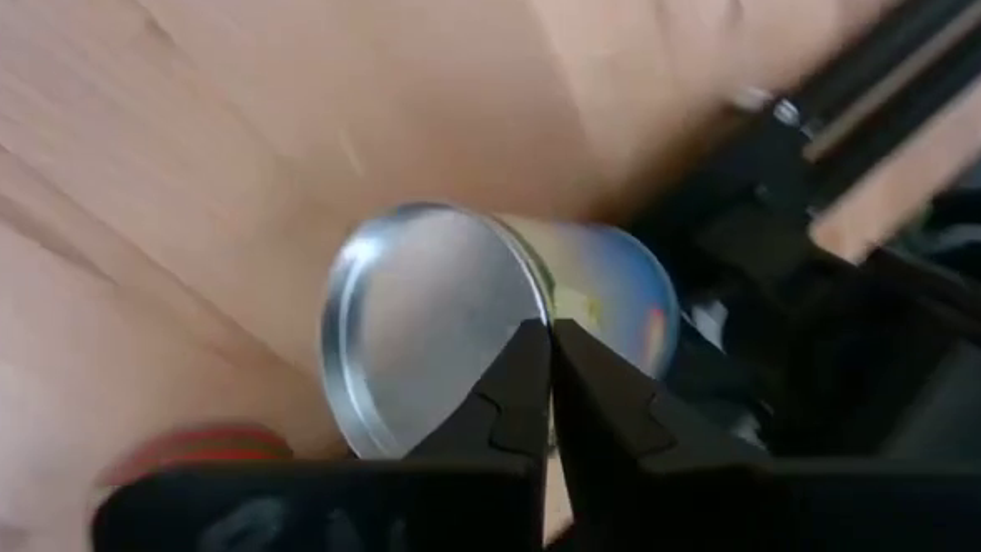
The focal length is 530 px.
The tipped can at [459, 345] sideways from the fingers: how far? 0.022 m to the left, approximately.
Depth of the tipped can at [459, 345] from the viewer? About 0.129 m.
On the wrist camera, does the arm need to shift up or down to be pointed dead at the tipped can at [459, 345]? Down in the wrist-cam view.
